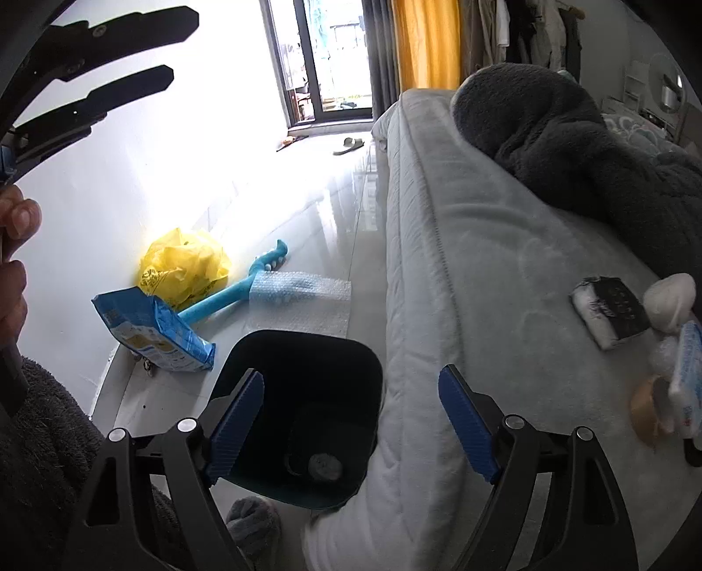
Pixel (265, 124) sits 1.548m from the camera.
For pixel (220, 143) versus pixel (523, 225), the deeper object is pixel (220, 143).
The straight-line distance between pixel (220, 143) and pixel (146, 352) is 1.106m.
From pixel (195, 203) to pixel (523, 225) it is 1.221m.
